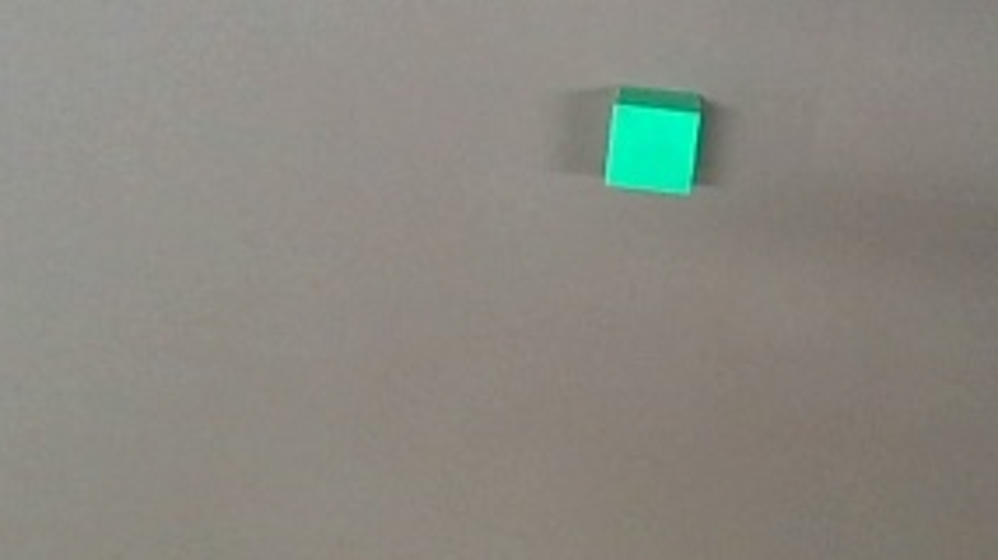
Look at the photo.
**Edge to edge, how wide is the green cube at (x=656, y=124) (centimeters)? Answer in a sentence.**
To grasp the green cube at (x=656, y=124), the gripper must open about 3.6 cm.

